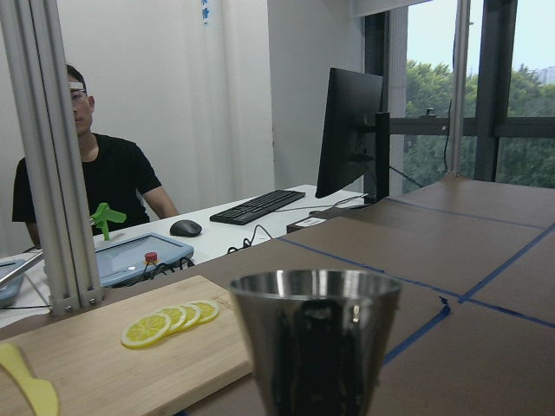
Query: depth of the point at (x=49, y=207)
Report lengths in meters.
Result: Around 0.530 meters.
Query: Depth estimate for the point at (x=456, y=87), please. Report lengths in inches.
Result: Estimated at 50.0 inches.
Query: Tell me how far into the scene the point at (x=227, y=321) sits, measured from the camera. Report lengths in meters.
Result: Depth: 0.504 meters.
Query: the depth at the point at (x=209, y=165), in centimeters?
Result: 283.7 centimeters from the camera.
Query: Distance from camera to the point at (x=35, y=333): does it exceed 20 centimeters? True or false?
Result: True
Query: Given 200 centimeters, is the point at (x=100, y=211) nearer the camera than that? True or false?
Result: True
